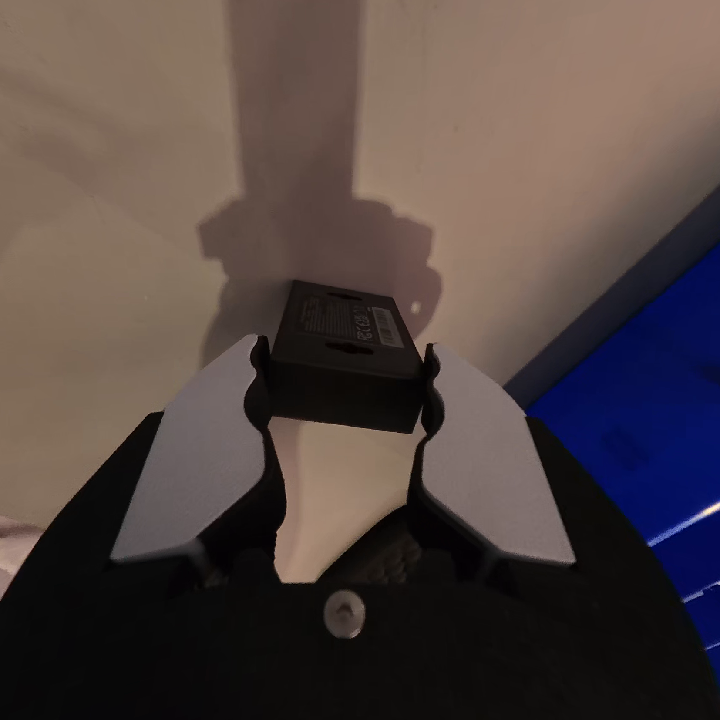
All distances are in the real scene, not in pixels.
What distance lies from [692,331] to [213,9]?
0.790 feet

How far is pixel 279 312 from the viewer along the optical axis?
0.611 feet

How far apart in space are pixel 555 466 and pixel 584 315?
0.517 feet

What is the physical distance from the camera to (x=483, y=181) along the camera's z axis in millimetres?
165

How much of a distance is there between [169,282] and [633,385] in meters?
0.237

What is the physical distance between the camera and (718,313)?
0.545ft

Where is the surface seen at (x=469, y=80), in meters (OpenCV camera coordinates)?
(0.043, -0.112, 0.147)

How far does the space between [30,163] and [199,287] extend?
79 millimetres

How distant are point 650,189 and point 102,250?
0.260 m

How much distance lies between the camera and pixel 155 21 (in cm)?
12.9

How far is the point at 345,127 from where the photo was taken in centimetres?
15.0

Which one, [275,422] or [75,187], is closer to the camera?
[75,187]

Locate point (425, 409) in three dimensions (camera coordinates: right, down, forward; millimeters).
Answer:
(18, 15, 102)

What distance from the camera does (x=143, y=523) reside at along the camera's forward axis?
0.199 ft

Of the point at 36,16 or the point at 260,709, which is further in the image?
the point at 36,16

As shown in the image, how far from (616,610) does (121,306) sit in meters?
0.214

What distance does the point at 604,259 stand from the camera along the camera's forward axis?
7.40 inches

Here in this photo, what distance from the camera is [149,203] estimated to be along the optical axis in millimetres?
156

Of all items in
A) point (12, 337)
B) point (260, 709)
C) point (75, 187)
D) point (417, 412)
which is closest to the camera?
point (260, 709)

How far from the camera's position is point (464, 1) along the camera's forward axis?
0.445 feet

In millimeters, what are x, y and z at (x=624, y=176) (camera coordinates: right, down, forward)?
(121, -84, 169)

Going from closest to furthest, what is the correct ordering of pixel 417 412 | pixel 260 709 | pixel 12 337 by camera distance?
pixel 260 709 < pixel 417 412 < pixel 12 337

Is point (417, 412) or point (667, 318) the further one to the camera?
point (667, 318)
